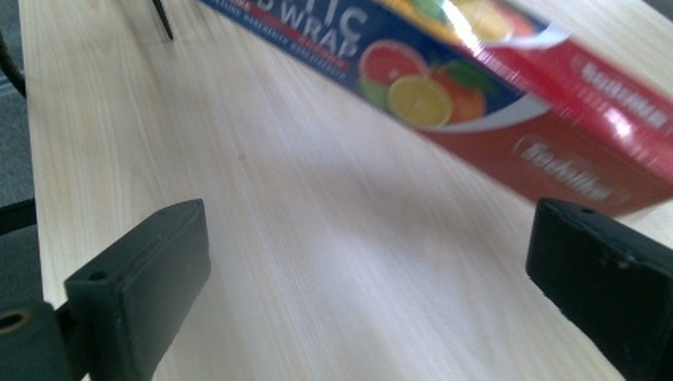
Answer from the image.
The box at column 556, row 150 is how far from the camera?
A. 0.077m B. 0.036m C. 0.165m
C
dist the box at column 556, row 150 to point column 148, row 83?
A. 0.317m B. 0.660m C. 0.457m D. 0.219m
A
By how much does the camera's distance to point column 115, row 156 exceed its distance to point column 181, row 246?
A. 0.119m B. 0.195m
B
